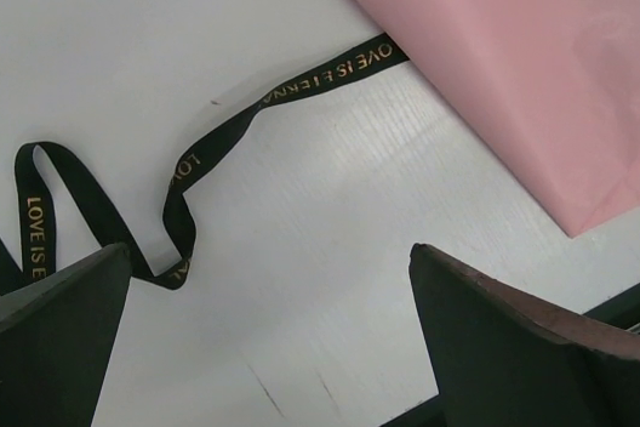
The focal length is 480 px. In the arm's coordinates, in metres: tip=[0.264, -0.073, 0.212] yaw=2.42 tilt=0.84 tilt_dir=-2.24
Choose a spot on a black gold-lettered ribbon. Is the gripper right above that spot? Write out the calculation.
Black gold-lettered ribbon: at (380, 52)
Spot straight below the gripper: (288, 210)
Offset right in the image ≈ 0.064 m
Offset up in the image ≈ 0.111 m
Image right, in the arm's axes = (cos(yaw), sin(yaw)) = (cos(2.42), sin(2.42)) = (-0.751, 0.661)
Image up, in the arm's axes = (-sin(yaw), cos(yaw)) = (-0.661, -0.751)
Move = offset right · image right + offset up · image up = 0.064 · (-0.751, 0.661) + 0.111 · (-0.661, -0.751) = (-0.121, -0.041) m
Goal = tip + move = (0.264, -0.073) + (-0.121, -0.041) = (0.143, -0.114) m
Length of the move = √((-0.121)² + (-0.041)²) = 0.128 m
Lined up (within 0.02 m)? 0.128 ≥ 0.02, so no
